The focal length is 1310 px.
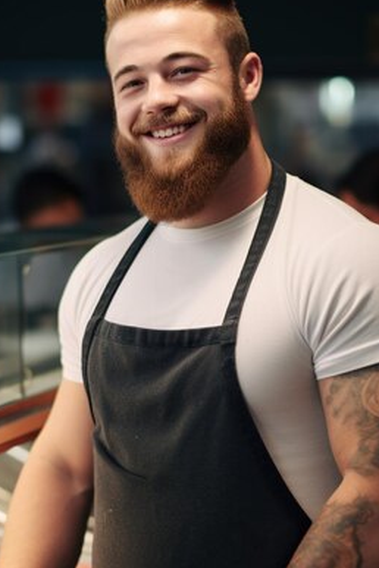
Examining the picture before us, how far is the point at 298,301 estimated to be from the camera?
2019mm

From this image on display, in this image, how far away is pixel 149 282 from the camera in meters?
2.28

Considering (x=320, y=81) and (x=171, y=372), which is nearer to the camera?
(x=171, y=372)

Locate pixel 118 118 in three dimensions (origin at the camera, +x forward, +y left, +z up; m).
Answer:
(2.27, 0.12, 0.29)

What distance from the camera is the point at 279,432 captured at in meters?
2.07

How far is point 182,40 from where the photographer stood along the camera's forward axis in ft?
7.11

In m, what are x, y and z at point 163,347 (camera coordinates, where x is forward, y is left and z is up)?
(2.16, 0.04, -0.10)

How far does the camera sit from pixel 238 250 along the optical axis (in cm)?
218

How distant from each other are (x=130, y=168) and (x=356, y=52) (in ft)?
18.2

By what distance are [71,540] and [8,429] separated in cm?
44

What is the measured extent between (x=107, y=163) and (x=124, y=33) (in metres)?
6.29

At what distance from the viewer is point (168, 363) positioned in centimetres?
215

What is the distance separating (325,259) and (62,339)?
2.10 feet

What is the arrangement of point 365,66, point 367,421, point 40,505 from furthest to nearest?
point 365,66 → point 40,505 → point 367,421

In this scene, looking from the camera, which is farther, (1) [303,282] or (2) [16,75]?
(2) [16,75]

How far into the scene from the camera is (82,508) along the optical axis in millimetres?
2472

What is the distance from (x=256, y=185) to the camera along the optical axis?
2.26 m

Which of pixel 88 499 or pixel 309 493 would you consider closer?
pixel 309 493

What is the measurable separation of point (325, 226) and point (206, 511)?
496 mm

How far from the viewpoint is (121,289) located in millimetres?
2323

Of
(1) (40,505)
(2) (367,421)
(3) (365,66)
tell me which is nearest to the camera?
(2) (367,421)

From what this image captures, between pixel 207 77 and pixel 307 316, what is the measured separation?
46 cm

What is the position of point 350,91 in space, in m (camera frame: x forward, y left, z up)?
(7.84, -0.95, 1.14)
